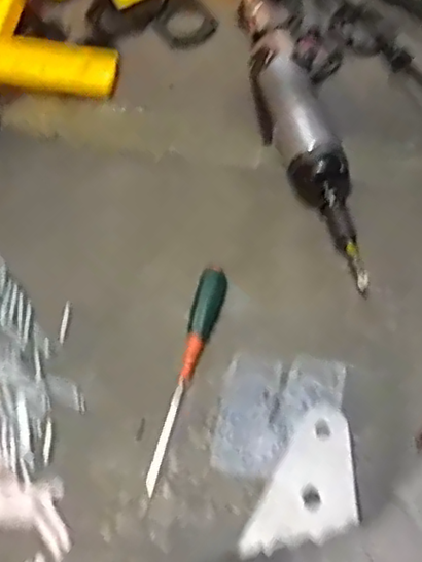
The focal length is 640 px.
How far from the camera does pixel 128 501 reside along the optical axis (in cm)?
37.7

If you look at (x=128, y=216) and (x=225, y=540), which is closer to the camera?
(x=225, y=540)

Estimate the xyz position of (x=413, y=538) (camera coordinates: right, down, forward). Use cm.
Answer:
(8.6, 10.7, 27.6)

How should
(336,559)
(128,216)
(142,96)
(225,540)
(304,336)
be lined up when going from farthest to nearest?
(142,96)
(128,216)
(304,336)
(225,540)
(336,559)

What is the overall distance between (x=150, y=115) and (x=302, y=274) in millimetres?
184

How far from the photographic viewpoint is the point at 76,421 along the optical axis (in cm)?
39.9

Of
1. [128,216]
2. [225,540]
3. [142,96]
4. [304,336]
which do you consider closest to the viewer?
[225,540]

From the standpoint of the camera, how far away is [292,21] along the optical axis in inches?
20.79

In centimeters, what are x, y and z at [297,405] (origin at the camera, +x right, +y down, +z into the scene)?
(5.2, 7.1, 38.1)

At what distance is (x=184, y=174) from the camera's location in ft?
1.526

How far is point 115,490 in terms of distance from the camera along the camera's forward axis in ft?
1.247

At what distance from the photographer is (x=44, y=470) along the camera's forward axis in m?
0.388

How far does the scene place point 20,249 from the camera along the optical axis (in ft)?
1.481

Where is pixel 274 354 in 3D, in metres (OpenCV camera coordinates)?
(0.040, 0.044, 0.400)

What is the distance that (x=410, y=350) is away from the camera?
1.281 feet

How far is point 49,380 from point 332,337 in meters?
0.176

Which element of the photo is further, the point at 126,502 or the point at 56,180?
the point at 56,180

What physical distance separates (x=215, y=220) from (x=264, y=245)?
39 mm

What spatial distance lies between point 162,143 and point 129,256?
98mm

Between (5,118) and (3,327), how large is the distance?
0.584 ft

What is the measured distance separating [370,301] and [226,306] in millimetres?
93

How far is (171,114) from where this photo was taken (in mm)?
497

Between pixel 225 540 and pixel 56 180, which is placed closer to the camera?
pixel 225 540
